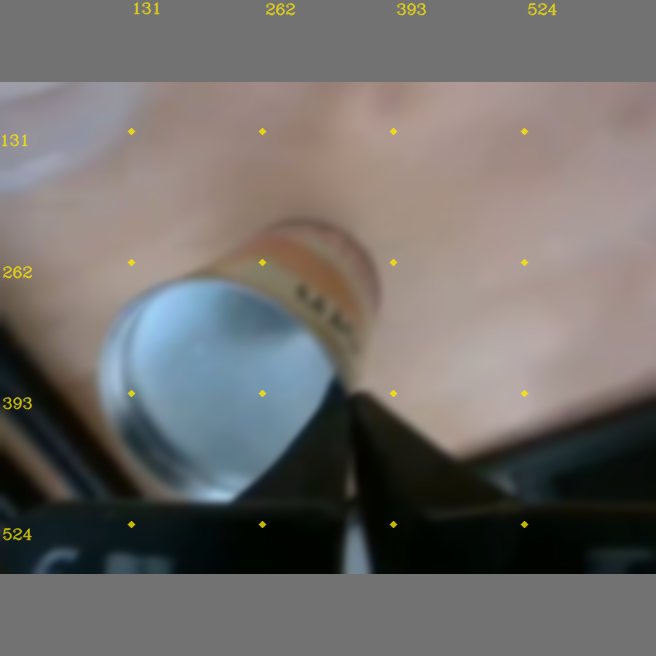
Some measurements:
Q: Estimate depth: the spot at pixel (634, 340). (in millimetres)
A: 248
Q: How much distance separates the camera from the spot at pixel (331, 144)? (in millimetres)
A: 188
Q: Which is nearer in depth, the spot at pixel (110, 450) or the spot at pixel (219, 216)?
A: spot at pixel (219, 216)
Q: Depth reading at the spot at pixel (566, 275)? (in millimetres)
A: 226
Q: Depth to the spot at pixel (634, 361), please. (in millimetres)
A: 254
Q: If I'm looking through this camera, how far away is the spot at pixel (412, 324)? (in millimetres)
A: 231
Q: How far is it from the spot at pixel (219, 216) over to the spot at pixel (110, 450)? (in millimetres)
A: 151
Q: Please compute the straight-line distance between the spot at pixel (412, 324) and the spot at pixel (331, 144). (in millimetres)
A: 97
